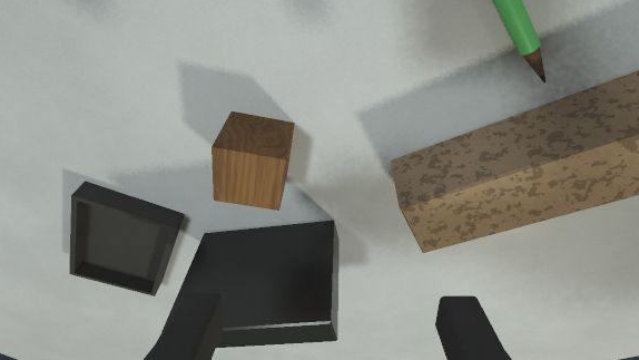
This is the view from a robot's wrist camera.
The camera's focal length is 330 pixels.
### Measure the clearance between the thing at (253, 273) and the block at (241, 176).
about 36 millimeters

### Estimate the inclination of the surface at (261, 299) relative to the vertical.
about 0 degrees

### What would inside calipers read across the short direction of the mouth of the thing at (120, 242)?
about 44 millimeters

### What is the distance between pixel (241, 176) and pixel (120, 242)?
about 114 millimeters

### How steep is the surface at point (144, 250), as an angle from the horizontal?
about 0 degrees

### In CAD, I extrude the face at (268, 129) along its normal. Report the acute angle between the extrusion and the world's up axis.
about 90 degrees

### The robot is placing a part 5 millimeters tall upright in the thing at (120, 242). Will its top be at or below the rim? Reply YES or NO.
YES

